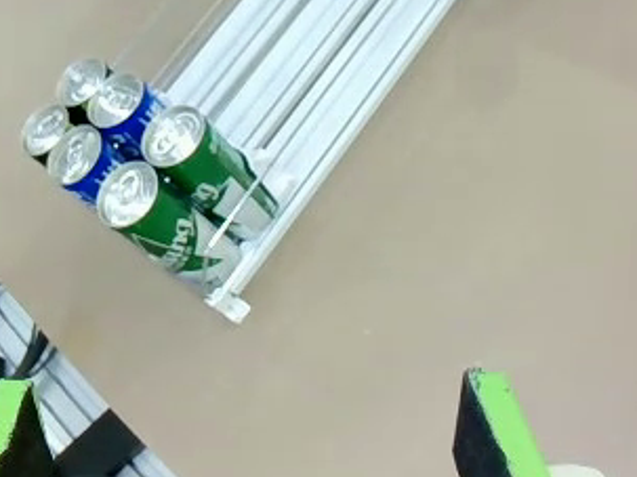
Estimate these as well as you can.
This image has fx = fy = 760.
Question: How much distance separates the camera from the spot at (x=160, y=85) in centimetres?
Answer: 76.3cm or so.

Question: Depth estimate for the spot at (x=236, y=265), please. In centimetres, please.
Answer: Roughly 62.2cm from the viewpoint.

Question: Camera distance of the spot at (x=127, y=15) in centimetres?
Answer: 83.5cm or so.

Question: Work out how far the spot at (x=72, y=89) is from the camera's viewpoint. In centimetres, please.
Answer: It's 61.8cm away.

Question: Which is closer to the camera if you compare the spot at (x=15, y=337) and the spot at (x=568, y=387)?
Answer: The spot at (x=568, y=387) is closer.

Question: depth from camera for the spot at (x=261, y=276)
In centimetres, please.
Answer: It's about 62.6cm away.

